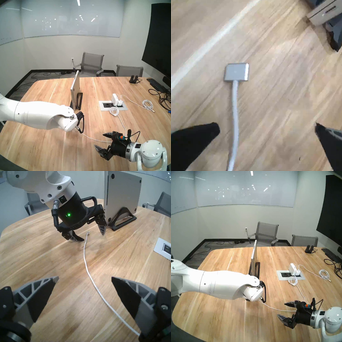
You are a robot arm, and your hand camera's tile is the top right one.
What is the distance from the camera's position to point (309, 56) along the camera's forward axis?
6.06 inches

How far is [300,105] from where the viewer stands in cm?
14.5

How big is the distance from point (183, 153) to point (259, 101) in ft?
0.224

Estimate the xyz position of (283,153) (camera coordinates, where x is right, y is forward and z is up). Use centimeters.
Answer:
(2.4, 13.3, -6.0)

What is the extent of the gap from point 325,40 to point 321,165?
134mm

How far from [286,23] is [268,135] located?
10.6 cm

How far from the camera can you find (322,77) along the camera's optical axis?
0.159 metres

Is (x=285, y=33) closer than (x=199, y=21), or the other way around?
(x=199, y=21)

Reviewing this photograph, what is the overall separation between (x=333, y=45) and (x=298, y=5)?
5.8cm

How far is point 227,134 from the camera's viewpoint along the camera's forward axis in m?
0.116

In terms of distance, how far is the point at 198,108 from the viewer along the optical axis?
0.110 m

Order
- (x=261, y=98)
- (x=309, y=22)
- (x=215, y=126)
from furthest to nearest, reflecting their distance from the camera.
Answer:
(x=309, y=22)
(x=261, y=98)
(x=215, y=126)

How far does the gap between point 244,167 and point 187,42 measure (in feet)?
0.342

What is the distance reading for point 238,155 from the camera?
0.118 m

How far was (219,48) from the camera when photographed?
4.69 inches

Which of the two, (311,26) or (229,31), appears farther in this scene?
(311,26)

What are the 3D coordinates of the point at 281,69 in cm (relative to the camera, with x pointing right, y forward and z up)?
(2.3, 14.0, 1.5)

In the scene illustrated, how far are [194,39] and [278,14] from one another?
0.081 m

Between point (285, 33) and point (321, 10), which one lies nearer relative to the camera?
point (321, 10)

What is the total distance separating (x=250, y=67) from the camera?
128 mm

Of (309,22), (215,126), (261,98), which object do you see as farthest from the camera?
(309,22)

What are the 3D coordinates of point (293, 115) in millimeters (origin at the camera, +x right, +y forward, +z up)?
(35, 141, -28)

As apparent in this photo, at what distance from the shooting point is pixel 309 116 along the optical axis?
14.8 cm
